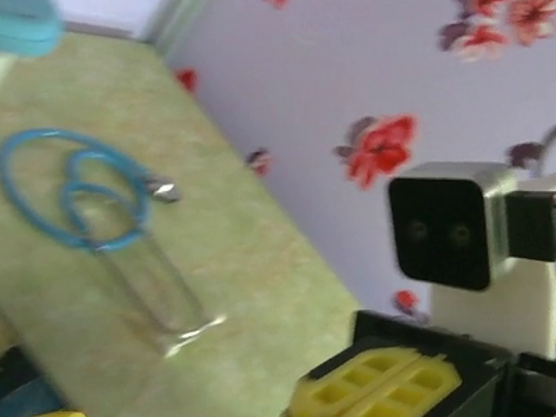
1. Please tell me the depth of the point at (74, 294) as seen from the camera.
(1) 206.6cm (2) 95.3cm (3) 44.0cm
(3)
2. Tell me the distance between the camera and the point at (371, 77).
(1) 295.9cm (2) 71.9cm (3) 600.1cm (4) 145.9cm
(2)
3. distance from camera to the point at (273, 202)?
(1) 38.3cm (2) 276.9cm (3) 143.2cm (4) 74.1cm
(4)
